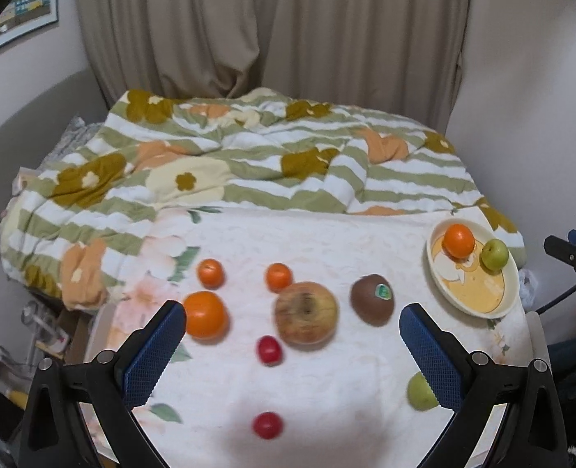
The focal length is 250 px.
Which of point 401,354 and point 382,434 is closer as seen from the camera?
point 382,434

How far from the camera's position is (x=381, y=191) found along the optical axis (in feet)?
2.525

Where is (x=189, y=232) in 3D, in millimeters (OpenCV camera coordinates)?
(-162, -2, 394)

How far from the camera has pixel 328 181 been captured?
0.660m

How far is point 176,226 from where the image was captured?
0.401 meters

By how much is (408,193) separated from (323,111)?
630 millimetres

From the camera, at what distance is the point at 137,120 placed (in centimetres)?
86.0

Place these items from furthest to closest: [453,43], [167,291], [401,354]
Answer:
[453,43], [167,291], [401,354]

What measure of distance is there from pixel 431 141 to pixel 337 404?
1.144 meters

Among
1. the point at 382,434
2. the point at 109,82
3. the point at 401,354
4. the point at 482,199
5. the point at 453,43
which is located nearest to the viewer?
the point at 382,434

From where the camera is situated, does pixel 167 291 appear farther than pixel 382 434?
Yes

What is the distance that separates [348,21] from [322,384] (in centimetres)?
145.1

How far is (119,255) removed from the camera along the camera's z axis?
1.900 feet

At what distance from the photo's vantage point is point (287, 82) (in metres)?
1.238

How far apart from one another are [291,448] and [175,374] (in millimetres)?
160

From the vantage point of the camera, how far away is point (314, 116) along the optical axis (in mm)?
1096

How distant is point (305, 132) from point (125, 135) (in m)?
0.765

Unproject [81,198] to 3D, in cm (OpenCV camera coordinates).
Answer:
(-74.9, -12.4, 68.4)

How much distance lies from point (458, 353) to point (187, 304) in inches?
10.65

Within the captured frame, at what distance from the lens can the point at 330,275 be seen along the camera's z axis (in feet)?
1.146

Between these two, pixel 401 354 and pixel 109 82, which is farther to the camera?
pixel 109 82

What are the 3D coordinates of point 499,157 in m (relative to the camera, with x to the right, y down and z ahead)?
(0.920, -0.333, 0.776)

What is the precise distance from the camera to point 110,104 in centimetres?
115.8
